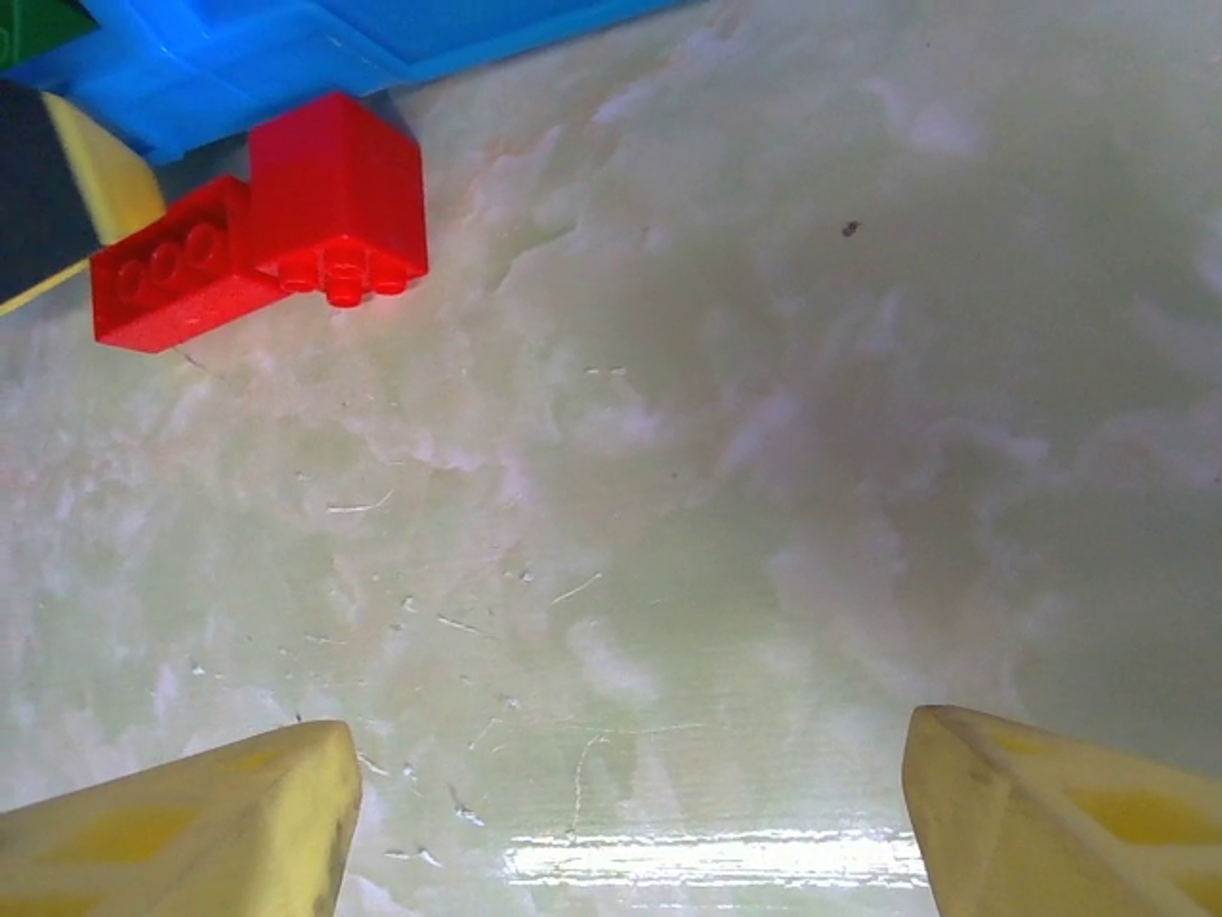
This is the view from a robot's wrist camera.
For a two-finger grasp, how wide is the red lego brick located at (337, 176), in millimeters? Maybe 43 millimeters.
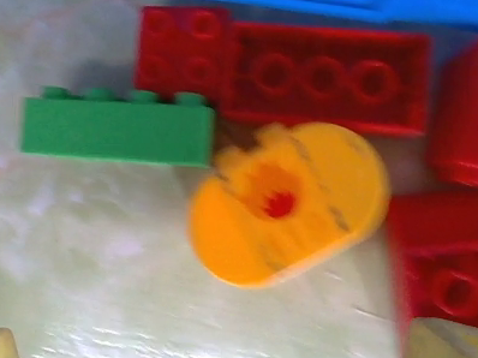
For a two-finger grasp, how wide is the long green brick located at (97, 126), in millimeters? Maybe 19 millimeters.
